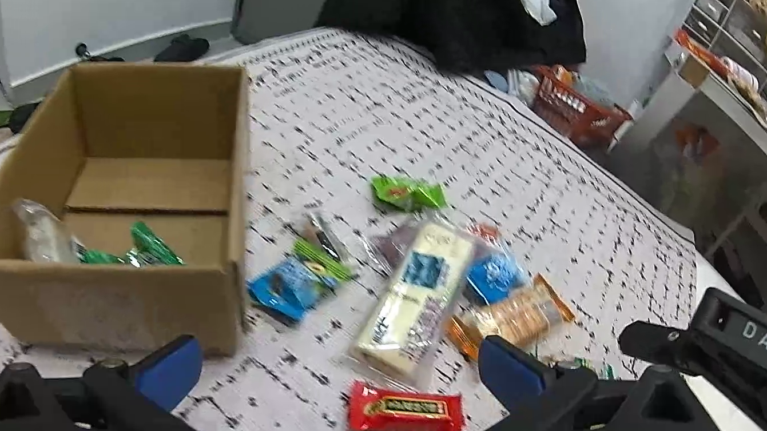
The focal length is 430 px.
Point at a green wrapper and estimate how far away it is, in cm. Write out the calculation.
Location: (407, 195)
Edge pixels: (372, 187), (445, 202)
Apparent size = sqrt((445 - 372)^2 + (202 - 187)^2) = 75 px
Real size ≈ 6.6 cm
Distance from the camera = focal length * real size / apparent size = 430 * 6.6 / 75 = 37.8 cm
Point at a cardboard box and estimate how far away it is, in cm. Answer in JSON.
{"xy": [124, 143], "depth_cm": 32.9}
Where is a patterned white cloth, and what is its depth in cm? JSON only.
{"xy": [344, 107], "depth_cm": 46.4}
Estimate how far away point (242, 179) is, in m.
0.23
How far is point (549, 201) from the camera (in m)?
0.43
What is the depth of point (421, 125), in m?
0.47
